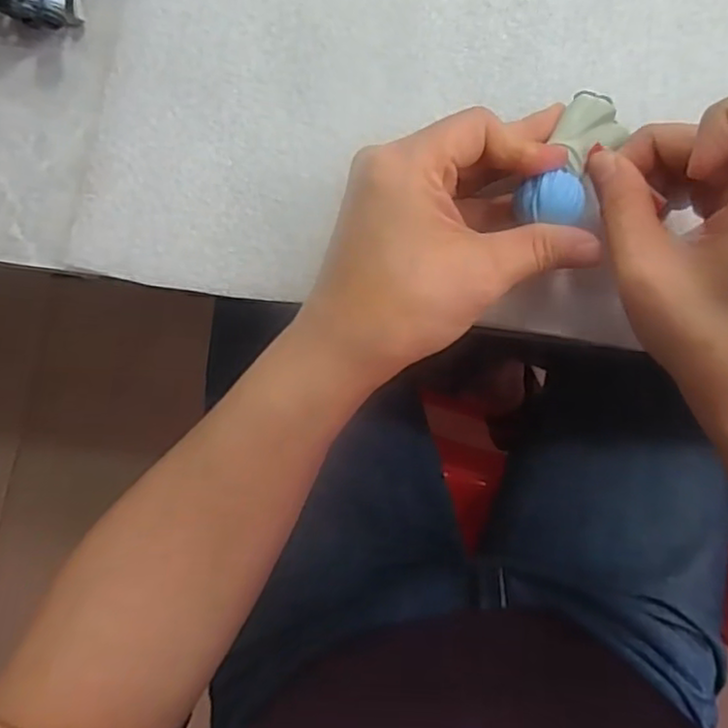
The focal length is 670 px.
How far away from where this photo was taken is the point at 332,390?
0.237 meters

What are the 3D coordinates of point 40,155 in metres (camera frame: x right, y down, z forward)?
(-0.133, -0.088, 0.283)

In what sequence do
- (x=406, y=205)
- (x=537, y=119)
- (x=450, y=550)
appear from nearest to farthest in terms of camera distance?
(x=406, y=205), (x=537, y=119), (x=450, y=550)

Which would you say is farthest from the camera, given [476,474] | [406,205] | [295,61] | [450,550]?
[476,474]

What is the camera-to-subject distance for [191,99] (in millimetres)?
276

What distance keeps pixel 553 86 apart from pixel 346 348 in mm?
151

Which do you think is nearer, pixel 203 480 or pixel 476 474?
pixel 203 480

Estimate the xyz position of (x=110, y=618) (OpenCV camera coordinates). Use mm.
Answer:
(-89, 88, 271)

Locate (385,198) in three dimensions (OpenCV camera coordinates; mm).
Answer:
(8, -55, 216)

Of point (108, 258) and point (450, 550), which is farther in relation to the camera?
point (450, 550)

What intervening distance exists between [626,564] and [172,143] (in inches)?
15.36

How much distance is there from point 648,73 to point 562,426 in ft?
0.970

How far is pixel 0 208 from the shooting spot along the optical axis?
0.283m

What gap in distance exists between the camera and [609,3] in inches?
10.57

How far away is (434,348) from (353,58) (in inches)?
5.31

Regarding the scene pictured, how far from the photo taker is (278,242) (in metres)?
0.277

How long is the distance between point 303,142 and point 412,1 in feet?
0.262

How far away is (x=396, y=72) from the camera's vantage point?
274mm

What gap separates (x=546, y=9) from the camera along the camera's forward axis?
0.884 feet

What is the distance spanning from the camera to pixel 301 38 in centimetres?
27.5

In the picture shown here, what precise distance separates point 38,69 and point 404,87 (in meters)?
0.155

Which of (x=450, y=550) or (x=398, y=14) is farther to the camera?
(x=450, y=550)

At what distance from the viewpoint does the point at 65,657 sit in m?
0.276
